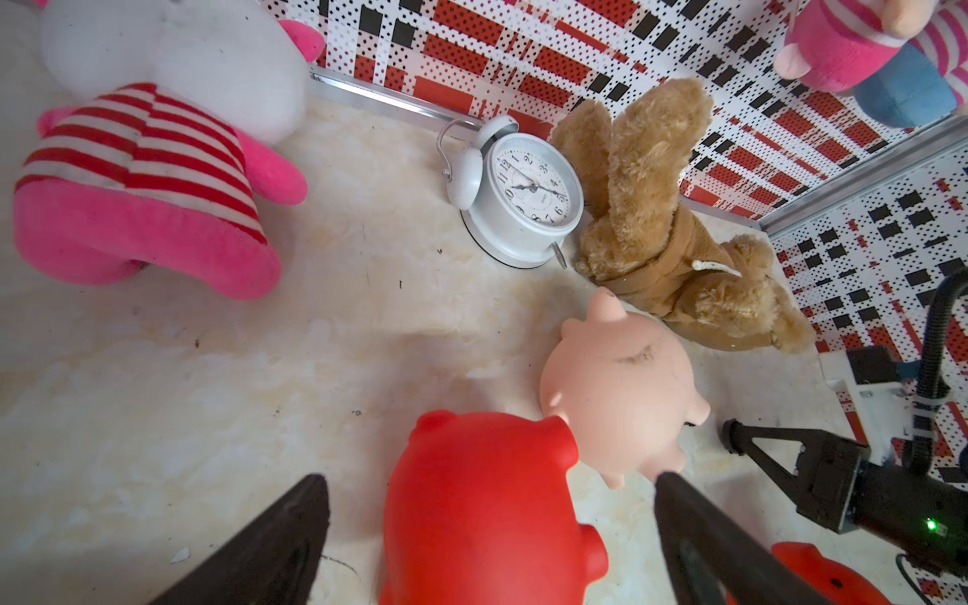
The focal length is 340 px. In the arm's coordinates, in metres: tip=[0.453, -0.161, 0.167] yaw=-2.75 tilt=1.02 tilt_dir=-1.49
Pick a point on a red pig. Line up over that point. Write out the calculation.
Red pig: pixel (482, 512)
Going straight down, the gripper lands at: (413, 489)
Offset right in the image ~ 0.026 m
Offset up in the image ~ -0.008 m
Image right, in the arm's axes = (cos(yaw), sin(yaw)) = (cos(-2.75), sin(-2.75)) = (-0.924, -0.382)
Image up, in the arm's axes = (-sin(yaw), cos(yaw)) = (0.382, -0.924)
Move = offset right * image right + offset up * image up = 0.026 * (-0.924, -0.382) + (-0.008) * (0.382, -0.924) = (-0.027, -0.003) m
Goal = tip + move = (0.453, -0.161) + (-0.027, -0.003) = (0.426, -0.164) m
Length of the move = sqrt((-0.027)**2 + (-0.003)**2) = 0.027 m
Already lined up (within 0.02 m)? 0.027 >= 0.02, so no
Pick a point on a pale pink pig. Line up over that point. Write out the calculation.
Pale pink pig: pixel (623, 391)
Going straight down, the gripper lands at: (413, 489)
Offset right in the image ~ 0.133 m
Offset up in the image ~ 0.053 m
Image right, in the arm's axes = (cos(yaw), sin(yaw)) = (cos(-2.75), sin(-2.75)) = (-0.924, -0.382)
Image up, in the arm's axes = (-sin(yaw), cos(yaw)) = (0.382, -0.924)
Move = offset right * image right + offset up * image up = 0.133 * (-0.924, -0.382) + 0.053 * (0.382, -0.924) = (-0.103, -0.100) m
Goal = tip + move = (0.453, -0.161) + (-0.103, -0.100) = (0.350, -0.261) m
Length of the move = sqrt((-0.103)**2 + (-0.100)**2) = 0.144 m
Already lined up (within 0.02 m)? 0.144 >= 0.02, so no
